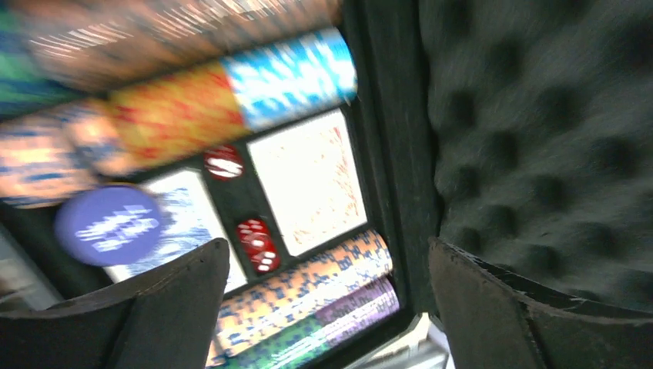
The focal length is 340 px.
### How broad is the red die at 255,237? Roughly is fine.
Around 2 centimeters.

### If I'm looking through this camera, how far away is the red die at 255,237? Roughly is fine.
Around 23 centimeters.

